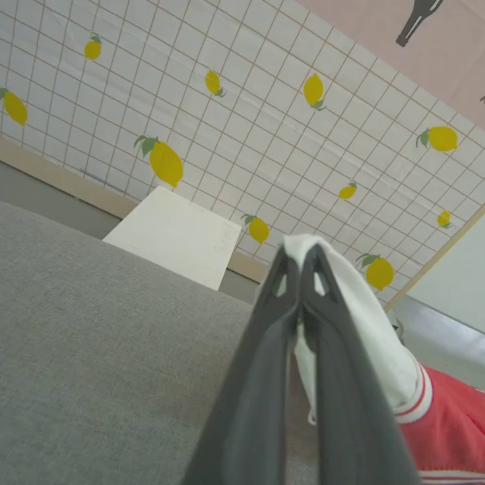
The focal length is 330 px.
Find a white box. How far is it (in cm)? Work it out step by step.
Pixel: (175, 236)
Edges: (131, 212), (231, 256)
Size in the image = √((231 − 131)² + (256 − 212)²) = 109 px
Real size ≈ 21.8 cm
Depth = focal length × real size ÷ size in the image = 330 × 21.8 ÷ 109 = 66.0 cm
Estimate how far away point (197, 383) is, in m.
0.223
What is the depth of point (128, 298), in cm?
25.4
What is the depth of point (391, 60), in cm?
60.6
